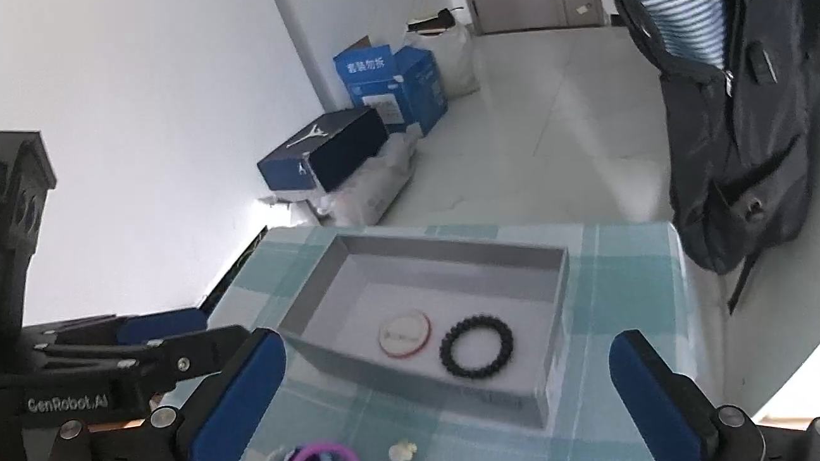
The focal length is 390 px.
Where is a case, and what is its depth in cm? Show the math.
Location: (404, 332)
Endpoints: (379, 346), (431, 326)
Size in pixels = √((431 - 379)² + (346 - 326)²) = 56 px
Actual size ≈ 4.3 cm
Distance from the camera = focal length × actual size / size in pixels = 390 × 4.3 / 56 = 29.9 cm
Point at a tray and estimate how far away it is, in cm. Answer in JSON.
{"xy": [556, 331], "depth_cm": 20.5}
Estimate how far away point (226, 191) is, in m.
1.035
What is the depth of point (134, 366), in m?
0.094
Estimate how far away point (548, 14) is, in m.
2.112
